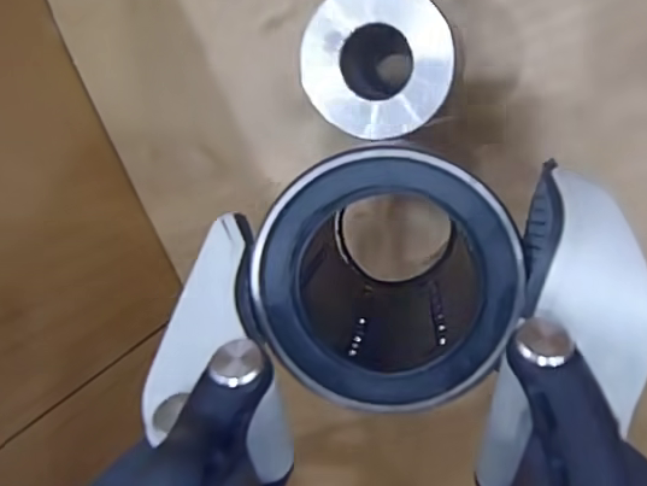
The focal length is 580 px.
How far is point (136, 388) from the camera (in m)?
0.183
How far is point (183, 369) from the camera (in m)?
0.097
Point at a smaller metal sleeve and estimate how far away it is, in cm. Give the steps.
Location: (423, 50)
Opposite edges: (300, 60), (454, 60)
Apparent size = 454 − 300 = 154 px
Physical size ≈ 3.8 cm
Depth = focal length × physical size ÷ apparent size = 580 × 3.8 ÷ 154 = 14.3 cm
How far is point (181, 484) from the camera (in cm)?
7.2
